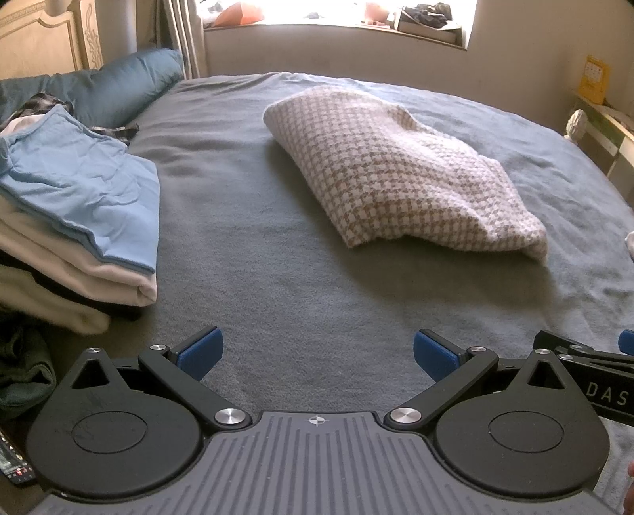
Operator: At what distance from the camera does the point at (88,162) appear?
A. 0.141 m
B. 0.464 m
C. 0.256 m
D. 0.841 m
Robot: C
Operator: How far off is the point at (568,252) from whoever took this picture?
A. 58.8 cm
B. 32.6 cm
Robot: B
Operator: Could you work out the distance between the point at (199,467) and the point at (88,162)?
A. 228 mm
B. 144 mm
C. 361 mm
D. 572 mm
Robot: C
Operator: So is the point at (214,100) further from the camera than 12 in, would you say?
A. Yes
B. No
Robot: A
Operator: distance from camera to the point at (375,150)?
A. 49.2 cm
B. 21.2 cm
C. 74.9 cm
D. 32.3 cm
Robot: D
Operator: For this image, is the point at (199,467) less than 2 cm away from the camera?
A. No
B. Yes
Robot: A
